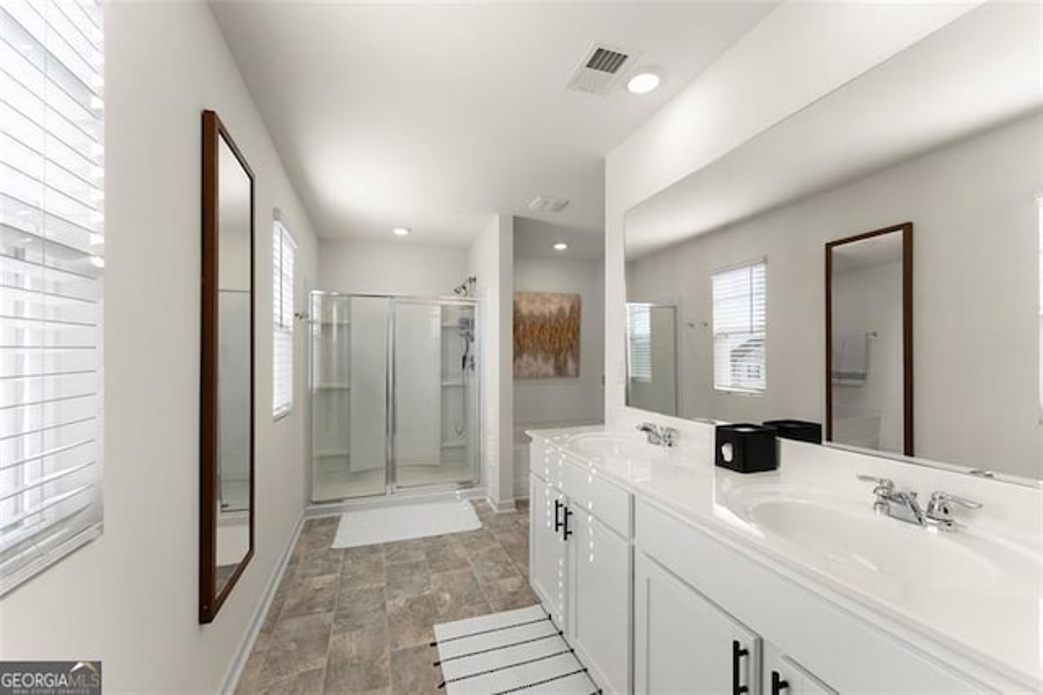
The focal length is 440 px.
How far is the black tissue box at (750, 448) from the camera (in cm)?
156.2
